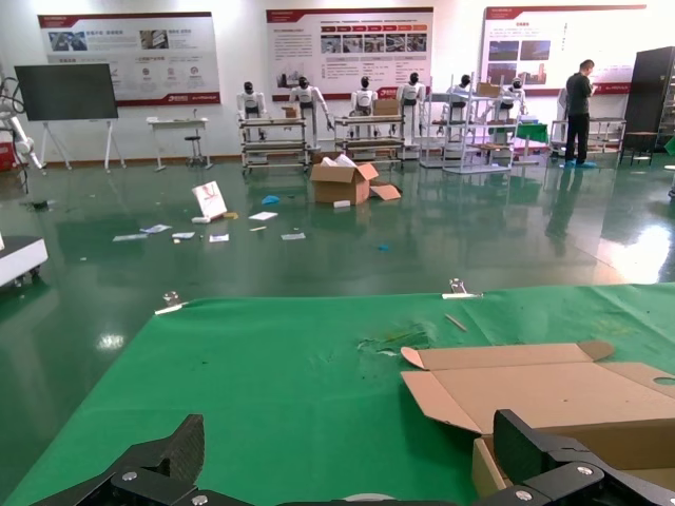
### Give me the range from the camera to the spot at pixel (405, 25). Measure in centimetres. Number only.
543.7

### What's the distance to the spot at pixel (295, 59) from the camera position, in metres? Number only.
5.445

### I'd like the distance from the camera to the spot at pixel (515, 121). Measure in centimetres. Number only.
512.4

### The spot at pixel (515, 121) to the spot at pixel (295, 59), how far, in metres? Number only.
2.929

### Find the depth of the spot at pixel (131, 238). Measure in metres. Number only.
3.248

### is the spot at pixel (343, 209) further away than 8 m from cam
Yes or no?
no

